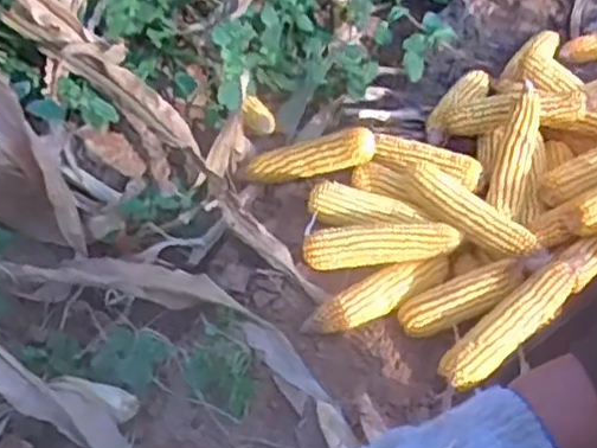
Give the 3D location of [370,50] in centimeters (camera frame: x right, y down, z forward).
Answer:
(12.9, -30.5, 136.9)

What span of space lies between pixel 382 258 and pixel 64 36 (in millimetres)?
552

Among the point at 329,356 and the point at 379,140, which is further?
the point at 379,140

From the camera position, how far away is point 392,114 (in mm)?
1235

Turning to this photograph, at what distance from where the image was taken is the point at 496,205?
100.1 cm

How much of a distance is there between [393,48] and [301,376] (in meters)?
0.675

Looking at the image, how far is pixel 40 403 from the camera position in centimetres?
83.2

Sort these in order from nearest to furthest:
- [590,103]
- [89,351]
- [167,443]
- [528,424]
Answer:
[528,424]
[167,443]
[89,351]
[590,103]

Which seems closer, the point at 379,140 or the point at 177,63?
the point at 379,140

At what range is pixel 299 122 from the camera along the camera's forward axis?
131.1 centimetres

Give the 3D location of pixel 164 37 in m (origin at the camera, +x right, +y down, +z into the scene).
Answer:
(-0.205, -0.287, 1.246)

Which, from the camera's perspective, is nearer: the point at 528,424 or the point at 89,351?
the point at 528,424

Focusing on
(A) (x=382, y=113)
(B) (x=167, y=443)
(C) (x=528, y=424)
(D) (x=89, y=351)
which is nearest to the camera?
(C) (x=528, y=424)

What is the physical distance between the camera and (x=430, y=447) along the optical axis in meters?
0.331

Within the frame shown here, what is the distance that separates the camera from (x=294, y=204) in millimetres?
1103

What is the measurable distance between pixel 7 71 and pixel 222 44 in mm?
334

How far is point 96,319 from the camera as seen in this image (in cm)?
99.7

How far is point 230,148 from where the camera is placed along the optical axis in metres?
1.176

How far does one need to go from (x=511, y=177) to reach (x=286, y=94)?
0.435m

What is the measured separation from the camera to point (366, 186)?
3.622 ft

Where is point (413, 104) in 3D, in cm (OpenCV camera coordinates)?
(19.0, -19.5, 125.4)

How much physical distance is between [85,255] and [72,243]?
0.022 metres

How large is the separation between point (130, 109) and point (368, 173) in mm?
355
